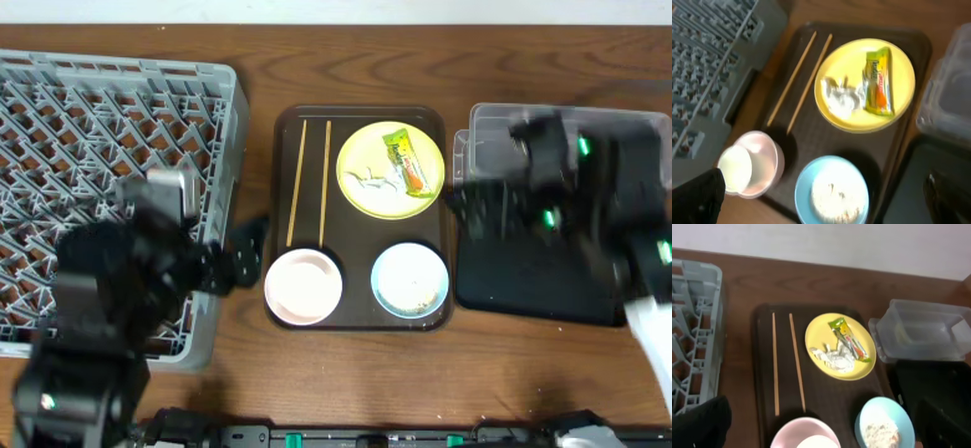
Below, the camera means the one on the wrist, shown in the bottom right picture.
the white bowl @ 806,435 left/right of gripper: left
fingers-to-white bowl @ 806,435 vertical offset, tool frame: down by 24.4 cm
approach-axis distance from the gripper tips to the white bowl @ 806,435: 17.3 cm
